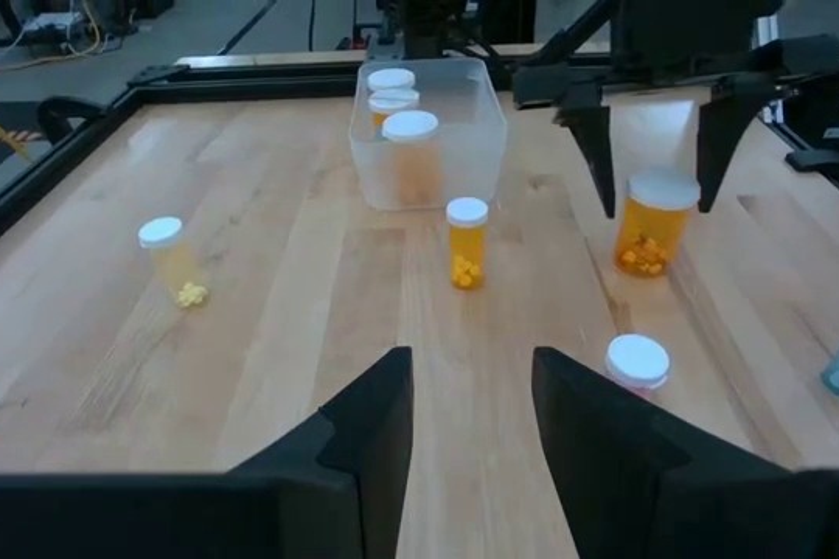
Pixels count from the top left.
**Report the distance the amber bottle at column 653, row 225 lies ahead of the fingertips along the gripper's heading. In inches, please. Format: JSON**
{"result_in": 8.9}

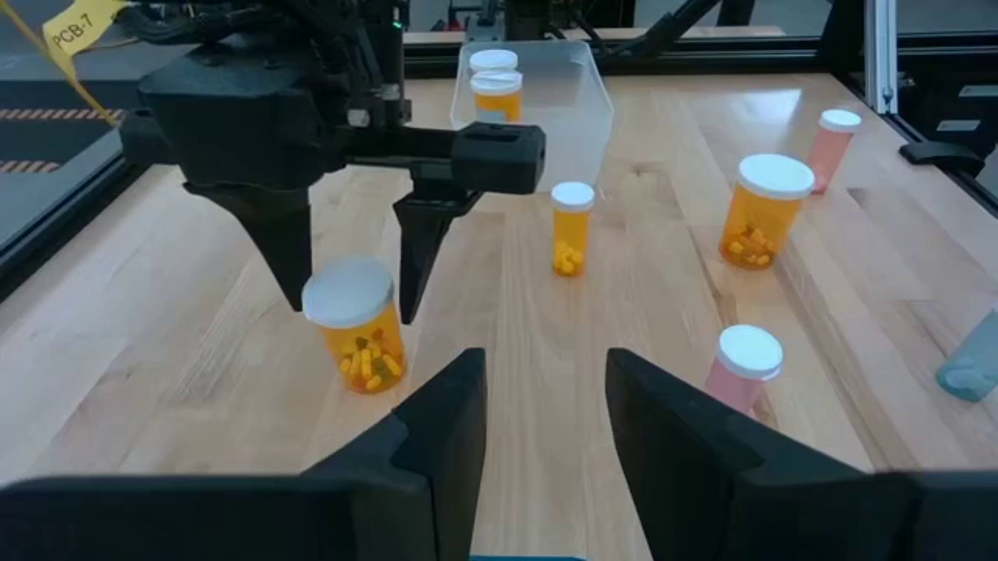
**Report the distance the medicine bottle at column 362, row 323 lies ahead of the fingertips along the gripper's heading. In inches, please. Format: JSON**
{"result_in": 4.9}

